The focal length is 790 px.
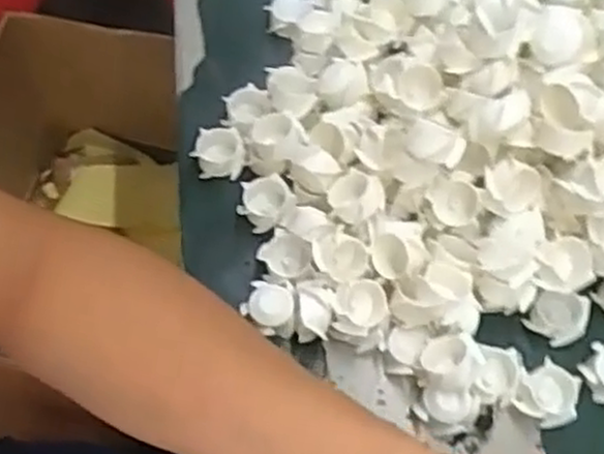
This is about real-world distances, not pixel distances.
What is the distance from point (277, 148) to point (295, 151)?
0.037 ft

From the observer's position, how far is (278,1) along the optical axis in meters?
0.525

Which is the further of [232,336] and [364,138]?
[364,138]

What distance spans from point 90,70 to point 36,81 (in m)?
0.101

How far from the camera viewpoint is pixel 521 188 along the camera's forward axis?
42.2cm

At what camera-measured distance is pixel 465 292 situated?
407mm

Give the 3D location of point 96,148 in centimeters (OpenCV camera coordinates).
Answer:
(-30.1, -11.4, 116.2)

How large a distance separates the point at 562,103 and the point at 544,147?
0.026m

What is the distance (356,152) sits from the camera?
433mm

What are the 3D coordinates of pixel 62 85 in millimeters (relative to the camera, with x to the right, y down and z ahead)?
(-315, -185, 1049)

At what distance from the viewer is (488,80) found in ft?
1.404

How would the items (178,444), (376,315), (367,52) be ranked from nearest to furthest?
1. (178,444)
2. (376,315)
3. (367,52)

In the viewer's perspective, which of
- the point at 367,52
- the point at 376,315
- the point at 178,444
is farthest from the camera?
the point at 367,52

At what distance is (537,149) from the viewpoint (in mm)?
433

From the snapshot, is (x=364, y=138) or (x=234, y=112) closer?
(x=364, y=138)

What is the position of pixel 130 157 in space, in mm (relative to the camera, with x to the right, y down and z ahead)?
(-253, -101, 1173)

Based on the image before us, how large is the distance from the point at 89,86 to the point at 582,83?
762 mm

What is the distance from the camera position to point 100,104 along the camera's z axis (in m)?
1.060

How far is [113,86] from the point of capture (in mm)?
1019

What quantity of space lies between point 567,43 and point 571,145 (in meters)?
0.049

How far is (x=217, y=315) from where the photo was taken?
1.264 feet

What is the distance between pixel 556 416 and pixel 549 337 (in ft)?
0.150
